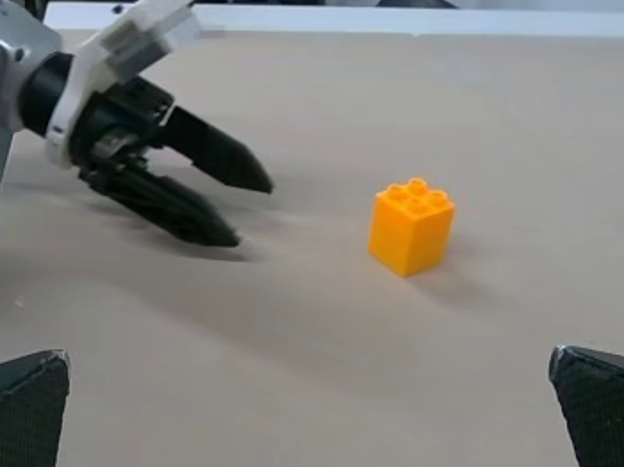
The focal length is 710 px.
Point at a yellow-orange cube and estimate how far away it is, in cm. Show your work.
Location: (414, 214)
Opposite edges: (401, 275), (420, 179)
Span in pixels = √((420 - 401)² + (275 - 179)²) = 98 px
Actual span ≈ 5.2 cm
Depth = focal length × actual span / span in pixels = 710 × 5.2 / 98 = 37.7 cm
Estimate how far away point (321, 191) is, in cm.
44.7
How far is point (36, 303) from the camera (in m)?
0.340
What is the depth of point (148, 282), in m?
0.359
